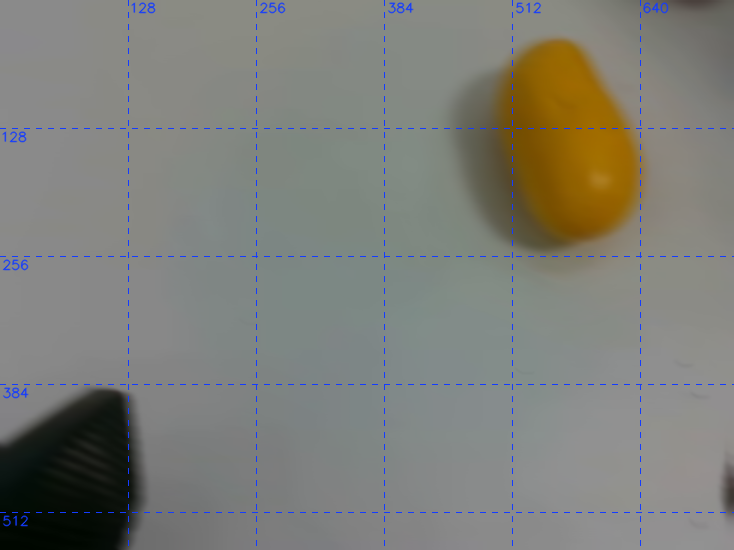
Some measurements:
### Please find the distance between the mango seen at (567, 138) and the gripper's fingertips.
The mango seen at (567, 138) is 10.2 in away.

